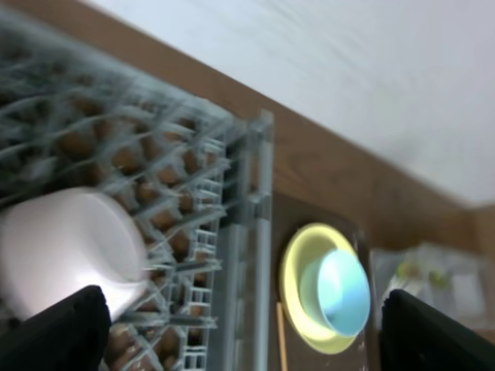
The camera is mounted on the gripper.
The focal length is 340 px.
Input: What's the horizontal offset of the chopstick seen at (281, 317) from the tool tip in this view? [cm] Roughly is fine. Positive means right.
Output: +5
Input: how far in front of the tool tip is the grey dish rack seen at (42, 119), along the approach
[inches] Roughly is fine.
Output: 10
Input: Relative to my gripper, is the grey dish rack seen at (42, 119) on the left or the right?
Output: left
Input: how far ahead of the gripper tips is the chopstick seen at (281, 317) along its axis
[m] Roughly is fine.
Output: 0.26
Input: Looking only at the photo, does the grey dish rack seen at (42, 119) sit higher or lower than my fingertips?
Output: higher
